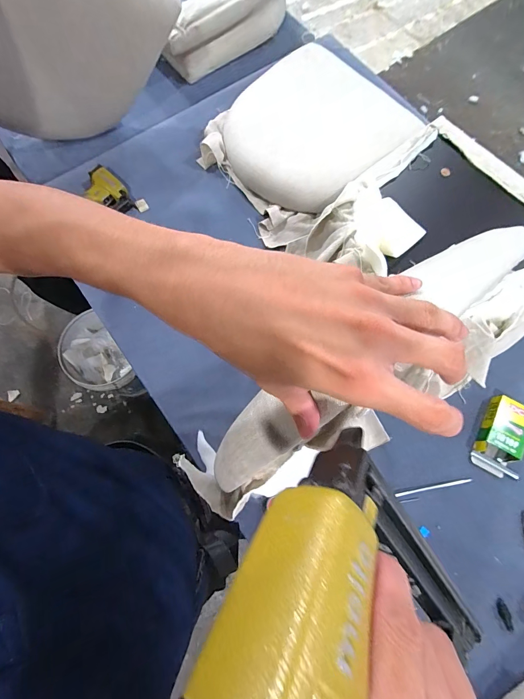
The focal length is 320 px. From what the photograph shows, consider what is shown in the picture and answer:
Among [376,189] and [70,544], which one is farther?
[376,189]

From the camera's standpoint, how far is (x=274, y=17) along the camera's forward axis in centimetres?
98.4

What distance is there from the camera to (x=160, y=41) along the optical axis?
739 mm

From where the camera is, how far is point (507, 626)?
1.947 feet

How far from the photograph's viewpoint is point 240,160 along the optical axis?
0.833 metres

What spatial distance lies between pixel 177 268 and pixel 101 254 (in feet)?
0.181

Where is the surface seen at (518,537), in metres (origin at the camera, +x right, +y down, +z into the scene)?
(0.503, 0.372, 0.637)

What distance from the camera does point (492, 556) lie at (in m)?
0.628

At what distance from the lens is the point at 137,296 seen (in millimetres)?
174

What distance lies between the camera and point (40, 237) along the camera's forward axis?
20.3 cm

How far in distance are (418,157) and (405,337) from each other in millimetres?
760

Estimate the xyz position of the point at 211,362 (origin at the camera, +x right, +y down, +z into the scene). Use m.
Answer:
(-0.117, 0.031, 0.722)

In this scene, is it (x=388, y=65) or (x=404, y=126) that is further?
(x=388, y=65)

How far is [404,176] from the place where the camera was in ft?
2.369

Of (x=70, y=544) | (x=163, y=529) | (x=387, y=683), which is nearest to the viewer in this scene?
(x=387, y=683)

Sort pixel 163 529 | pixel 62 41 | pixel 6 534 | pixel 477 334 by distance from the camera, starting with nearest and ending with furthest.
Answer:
pixel 6 534
pixel 163 529
pixel 477 334
pixel 62 41

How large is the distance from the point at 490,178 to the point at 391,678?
920 millimetres

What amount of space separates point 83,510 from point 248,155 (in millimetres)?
835

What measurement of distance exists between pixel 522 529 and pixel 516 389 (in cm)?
28.8

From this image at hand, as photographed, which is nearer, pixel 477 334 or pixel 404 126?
pixel 477 334

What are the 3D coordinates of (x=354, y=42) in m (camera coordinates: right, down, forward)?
(0.584, -1.959, 2.136)

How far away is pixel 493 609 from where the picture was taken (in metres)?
0.602

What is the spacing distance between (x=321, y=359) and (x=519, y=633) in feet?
2.662
